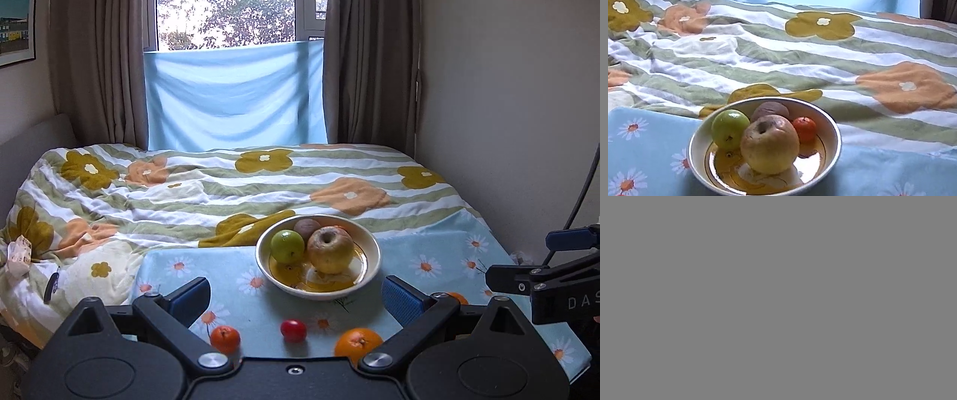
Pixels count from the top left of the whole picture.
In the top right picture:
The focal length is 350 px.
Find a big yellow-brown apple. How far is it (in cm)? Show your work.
Location: (770, 145)
Opposite edges: (742, 156), (796, 134)
Apparent span = sqrt((796 - 742)^2 + (156 - 134)^2) = 58 px
Real span ≈ 6.9 cm
Depth = focal length * real span / apparent span = 350 * 6.9 / 58 = 41.6 cm
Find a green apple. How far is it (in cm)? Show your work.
Location: (729, 127)
Opposite edges: (720, 150), (735, 109)
Apparent span = sqrt((735 - 720)^2 + (150 - 109)^2) = 44 px
Real span ≈ 5.7 cm
Depth = focal length * real span / apparent span = 350 * 5.7 / 44 = 45.3 cm
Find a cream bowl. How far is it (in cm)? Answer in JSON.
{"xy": [832, 142], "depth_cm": 45.9}
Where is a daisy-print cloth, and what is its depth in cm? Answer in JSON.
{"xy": [912, 175], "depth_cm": 44.4}
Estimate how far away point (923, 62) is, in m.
1.057
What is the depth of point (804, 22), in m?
1.258
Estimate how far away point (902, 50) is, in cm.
112.2
